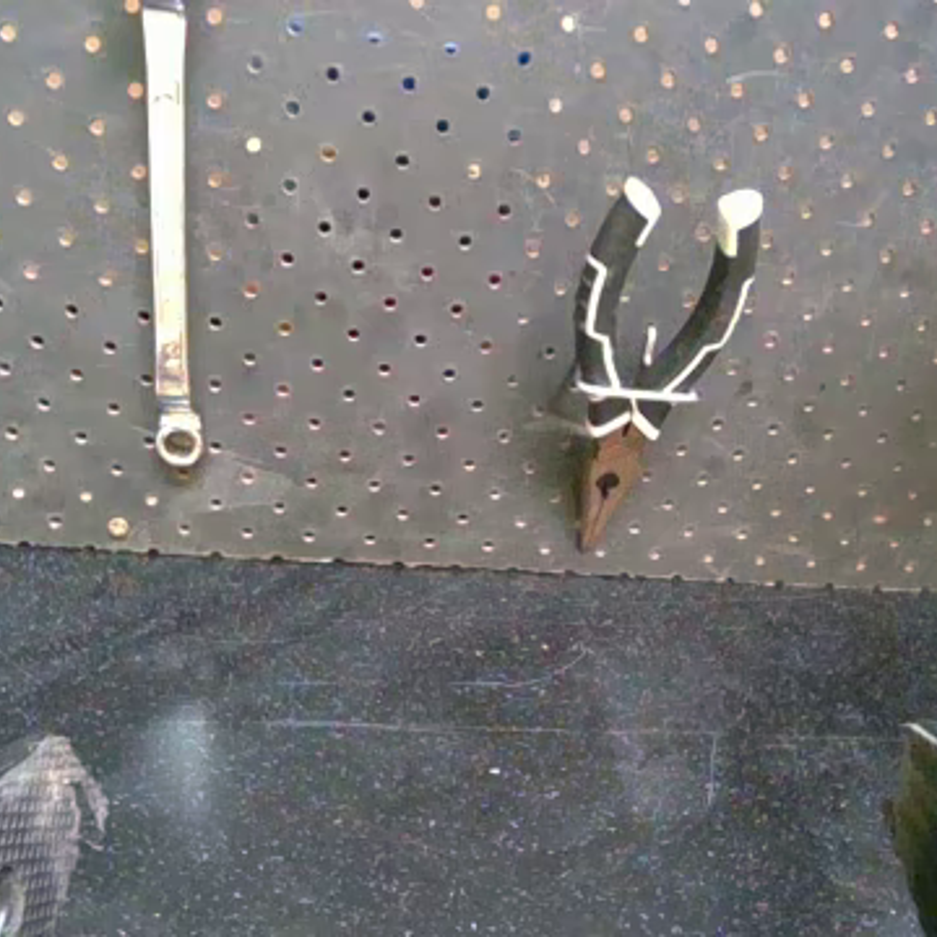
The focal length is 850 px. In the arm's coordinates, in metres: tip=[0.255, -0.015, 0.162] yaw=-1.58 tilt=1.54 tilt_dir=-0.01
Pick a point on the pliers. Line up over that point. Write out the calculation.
Pliers: at (628, 407)
Going straight down, the gripper lands: below the picture
Error right in the picture ≈ 0.055 m
Error up in the picture ≈ 0.227 m
Picture right, in the arm's axes = (cos(yaw), sin(yaw)) = (cos(-1.58), sin(-1.58)) = (-0.009, -1.000)
Picture up, in the arm's axes = (-sin(yaw), cos(yaw)) = (1.000, -0.009)
Move = error right * picture right + error up * picture up = 0.055 * (-0.009, -1.000) + 0.227 * (1.000, -0.009) = (0.227, -0.057) m
New position = tip + move = (0.255, -0.015) + (0.227, -0.057) = (0.482, -0.072) m
Length of the move = sqrt(0.227^2 + (-0.057)^2) = 0.234 m
Lined up to begin with (within 0.02 m)? 0.234 >= 0.02, so no
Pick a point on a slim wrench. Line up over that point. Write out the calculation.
Slim wrench: at (165, 144)
Going straight down, the gripper lands: below the picture
Error right in the picture ≈ -0.120 m
Error up in the picture ≈ 0.225 m
Picture right, in the arm's axes = (cos(yaw), sin(yaw)) = (cos(-1.58), sin(-1.58)) = (-0.009, -1.000)
Picture up, in the arm's axes = (-sin(yaw), cos(yaw)) = (1.000, -0.009)
Move = error right * picture right + error up * picture up = -0.120 * (-0.009, -1.000) + 0.225 * (1.000, -0.009) = (0.226, 0.118) m
New position = tip + move = (0.255, -0.015) + (0.226, 0.118) = (0.481, 0.103) m
Length of the move = sqrt(0.226^2 + 0.118^2) = 0.255 m
Lined up to begin with (within 0.02 m)? 0.255 >= 0.02, so no
